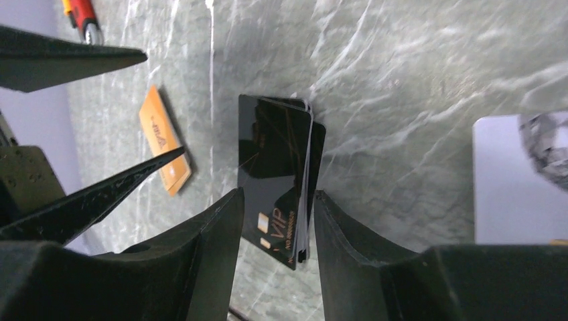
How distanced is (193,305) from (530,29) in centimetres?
12.1

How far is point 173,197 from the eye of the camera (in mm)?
287

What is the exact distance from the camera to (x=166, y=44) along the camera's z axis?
0.242 m

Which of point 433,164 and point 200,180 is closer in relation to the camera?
point 433,164

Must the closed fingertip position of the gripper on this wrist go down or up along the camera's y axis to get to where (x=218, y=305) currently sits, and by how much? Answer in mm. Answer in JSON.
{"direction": "down", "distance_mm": 29}

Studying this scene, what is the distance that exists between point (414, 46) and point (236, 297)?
0.220 m

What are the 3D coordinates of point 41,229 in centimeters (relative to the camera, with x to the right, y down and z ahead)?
(-10.7, 3.0, 12.4)

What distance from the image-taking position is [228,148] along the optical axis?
0.205m

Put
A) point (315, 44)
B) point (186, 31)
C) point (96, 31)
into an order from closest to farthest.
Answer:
point (315, 44) < point (186, 31) < point (96, 31)

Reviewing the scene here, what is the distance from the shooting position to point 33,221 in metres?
0.122

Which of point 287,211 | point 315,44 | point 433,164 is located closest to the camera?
point 433,164

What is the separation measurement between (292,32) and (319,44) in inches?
0.76

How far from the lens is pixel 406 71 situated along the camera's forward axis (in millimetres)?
112

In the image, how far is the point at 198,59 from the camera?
8.34 inches

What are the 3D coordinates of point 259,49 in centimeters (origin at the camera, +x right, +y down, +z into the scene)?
(-1.7, -6.3, 16.6)

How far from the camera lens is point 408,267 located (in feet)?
0.124

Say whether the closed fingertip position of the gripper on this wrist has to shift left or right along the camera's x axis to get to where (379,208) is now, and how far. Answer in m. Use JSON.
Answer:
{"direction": "right", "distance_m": 0.046}

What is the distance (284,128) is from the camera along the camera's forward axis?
154 mm

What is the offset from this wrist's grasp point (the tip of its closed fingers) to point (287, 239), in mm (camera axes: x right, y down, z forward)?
(5, 28, 18)

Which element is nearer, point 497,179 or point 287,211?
point 497,179

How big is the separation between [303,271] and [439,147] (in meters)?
0.108

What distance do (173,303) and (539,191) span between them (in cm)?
10.1

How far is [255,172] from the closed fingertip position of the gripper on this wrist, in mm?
34

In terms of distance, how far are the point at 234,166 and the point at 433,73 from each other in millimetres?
139

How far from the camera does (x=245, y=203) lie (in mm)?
190

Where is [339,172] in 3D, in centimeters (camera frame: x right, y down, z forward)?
(2.5, 0.7, 14.2)
